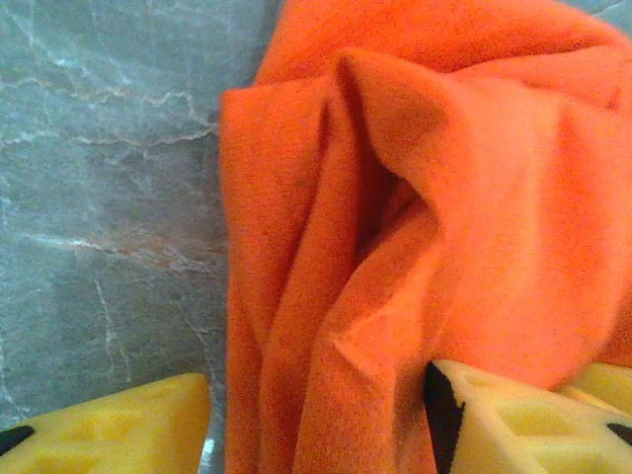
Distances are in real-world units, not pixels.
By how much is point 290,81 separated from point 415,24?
1.42 inches

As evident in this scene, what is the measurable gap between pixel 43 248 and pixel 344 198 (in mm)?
67

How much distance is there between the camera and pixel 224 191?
0.296 feet

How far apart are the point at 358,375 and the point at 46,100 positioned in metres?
0.086

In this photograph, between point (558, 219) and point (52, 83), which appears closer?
point (52, 83)

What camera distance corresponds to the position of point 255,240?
90 millimetres

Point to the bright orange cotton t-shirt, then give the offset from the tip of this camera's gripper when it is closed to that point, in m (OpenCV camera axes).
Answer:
[415,197], offset (0.022, -0.044, -0.007)

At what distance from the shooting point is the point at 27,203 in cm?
8.2

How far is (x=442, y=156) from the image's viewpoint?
77mm

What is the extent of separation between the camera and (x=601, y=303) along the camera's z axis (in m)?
0.112

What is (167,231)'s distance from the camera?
0.093 metres

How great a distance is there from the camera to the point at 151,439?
65 mm

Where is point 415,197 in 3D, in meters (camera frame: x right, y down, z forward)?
(0.023, -0.009, 0.086)

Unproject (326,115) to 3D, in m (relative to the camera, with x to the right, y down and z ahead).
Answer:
(0.003, -0.027, 0.086)

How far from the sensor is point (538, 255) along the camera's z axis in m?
0.106

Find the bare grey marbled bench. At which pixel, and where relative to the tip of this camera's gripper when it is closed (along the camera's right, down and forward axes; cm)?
(98,197), offset (-4.9, -4.4, -0.7)

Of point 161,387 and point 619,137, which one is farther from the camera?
point 619,137

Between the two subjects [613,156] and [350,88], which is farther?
[613,156]
